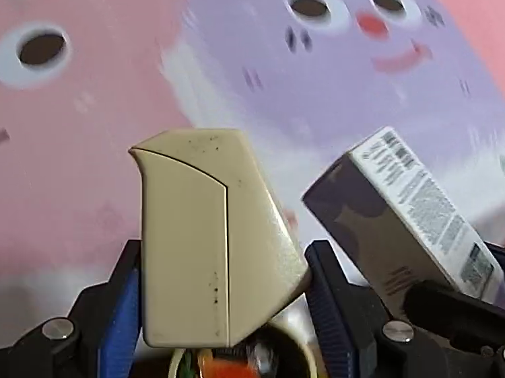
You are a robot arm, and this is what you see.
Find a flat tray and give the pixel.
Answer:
Flat tray not found.
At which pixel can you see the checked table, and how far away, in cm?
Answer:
No checked table visible.
